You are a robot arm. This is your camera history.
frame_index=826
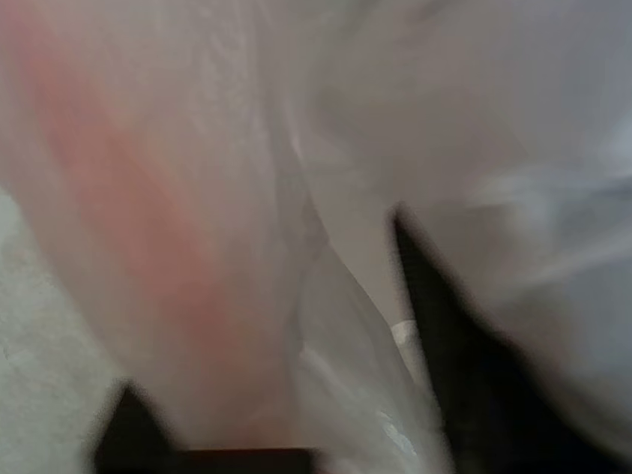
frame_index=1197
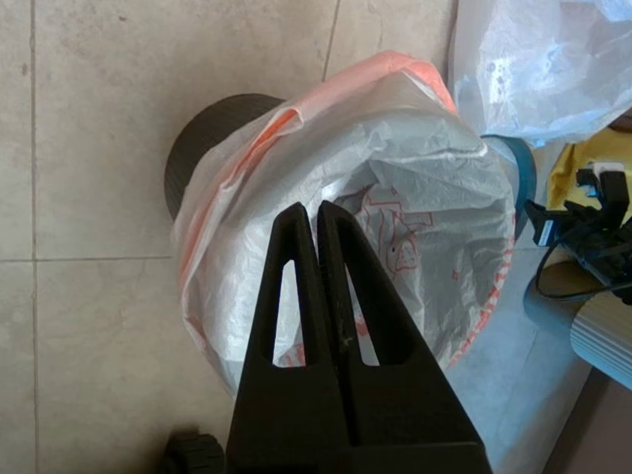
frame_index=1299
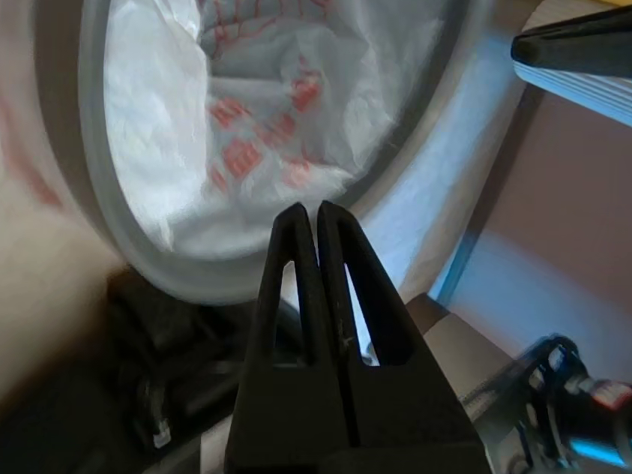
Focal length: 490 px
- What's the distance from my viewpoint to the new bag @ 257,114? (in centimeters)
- 29.7 centimetres
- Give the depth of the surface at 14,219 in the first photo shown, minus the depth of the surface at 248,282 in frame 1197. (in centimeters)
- 4.6 centimetres
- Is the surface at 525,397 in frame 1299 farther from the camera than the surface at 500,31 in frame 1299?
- no
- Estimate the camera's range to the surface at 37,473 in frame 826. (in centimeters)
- 45.2 centimetres
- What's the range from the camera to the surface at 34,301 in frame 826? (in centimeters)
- 35.9 centimetres
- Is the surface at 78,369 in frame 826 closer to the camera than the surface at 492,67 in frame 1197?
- yes
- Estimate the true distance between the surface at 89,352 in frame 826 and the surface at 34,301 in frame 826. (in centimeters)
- 6.4 centimetres
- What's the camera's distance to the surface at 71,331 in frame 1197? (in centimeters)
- 54.0 centimetres
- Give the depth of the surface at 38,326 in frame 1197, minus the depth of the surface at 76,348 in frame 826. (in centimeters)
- 13.1 centimetres
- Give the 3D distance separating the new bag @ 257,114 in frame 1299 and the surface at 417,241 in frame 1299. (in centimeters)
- 97.3 centimetres
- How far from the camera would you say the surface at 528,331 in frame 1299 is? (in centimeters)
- 142.3 centimetres
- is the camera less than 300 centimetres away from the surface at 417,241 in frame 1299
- yes
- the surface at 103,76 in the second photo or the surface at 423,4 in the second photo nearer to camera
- the surface at 103,76 in the second photo
